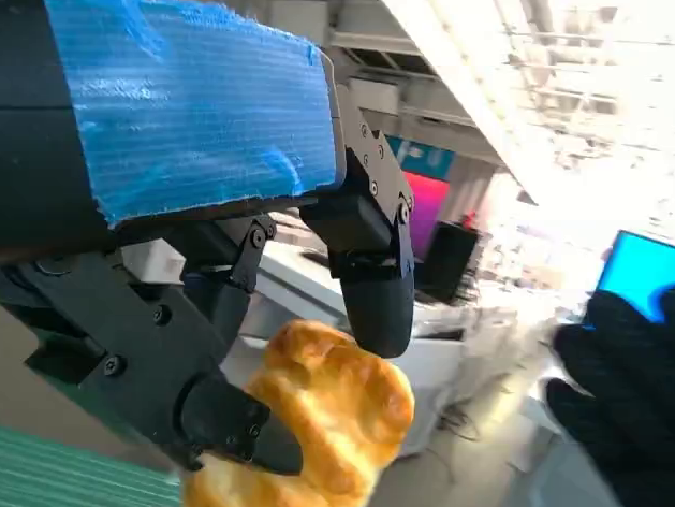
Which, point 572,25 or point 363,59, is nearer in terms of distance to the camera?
point 572,25

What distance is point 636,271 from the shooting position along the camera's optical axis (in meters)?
1.020

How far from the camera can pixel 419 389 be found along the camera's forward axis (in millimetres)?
1893

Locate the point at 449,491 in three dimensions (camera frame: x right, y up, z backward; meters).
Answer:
(0.498, -1.061, -1.854)

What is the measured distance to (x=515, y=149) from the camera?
540.9 cm

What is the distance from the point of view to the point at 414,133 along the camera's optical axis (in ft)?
20.031

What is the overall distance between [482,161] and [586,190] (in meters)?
1.343

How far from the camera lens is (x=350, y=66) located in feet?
18.027

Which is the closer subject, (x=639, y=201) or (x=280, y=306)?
(x=280, y=306)

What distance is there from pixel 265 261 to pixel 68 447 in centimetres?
117.9

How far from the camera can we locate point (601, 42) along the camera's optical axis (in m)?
3.367

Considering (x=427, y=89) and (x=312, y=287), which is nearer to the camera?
(x=312, y=287)

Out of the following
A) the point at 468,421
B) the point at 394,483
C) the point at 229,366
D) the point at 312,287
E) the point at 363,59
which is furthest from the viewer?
the point at 363,59

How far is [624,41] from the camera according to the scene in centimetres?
321.4

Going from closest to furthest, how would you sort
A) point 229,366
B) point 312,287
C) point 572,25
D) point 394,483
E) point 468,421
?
point 229,366, point 312,287, point 394,483, point 468,421, point 572,25

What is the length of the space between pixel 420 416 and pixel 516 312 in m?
1.852

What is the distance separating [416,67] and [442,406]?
4441 mm

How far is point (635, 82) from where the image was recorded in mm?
3553

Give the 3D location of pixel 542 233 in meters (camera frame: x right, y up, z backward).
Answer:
(2.447, 0.237, -5.006)

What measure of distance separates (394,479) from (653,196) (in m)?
4.412

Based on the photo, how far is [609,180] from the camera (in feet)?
15.425

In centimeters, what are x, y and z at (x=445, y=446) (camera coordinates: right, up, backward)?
(58.9, -104.7, -226.5)

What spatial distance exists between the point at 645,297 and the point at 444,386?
3.994 ft
